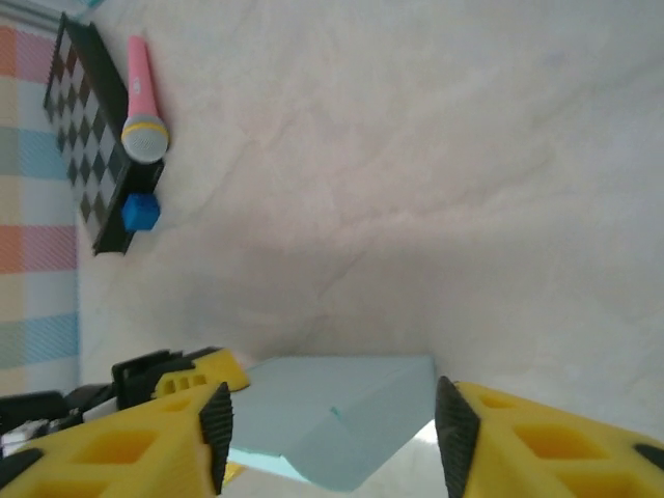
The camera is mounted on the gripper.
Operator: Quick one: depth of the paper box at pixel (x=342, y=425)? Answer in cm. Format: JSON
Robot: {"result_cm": 20.1}
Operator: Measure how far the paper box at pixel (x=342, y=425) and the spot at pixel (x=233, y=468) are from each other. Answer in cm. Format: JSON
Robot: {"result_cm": 12.0}
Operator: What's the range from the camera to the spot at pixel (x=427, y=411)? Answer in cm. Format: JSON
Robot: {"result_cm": 26.1}
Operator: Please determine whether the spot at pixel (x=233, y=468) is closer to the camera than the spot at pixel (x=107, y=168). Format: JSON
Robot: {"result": true}
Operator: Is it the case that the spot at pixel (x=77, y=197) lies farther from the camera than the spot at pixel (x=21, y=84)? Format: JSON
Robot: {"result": false}
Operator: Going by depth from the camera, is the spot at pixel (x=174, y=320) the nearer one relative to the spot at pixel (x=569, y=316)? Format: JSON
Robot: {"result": false}
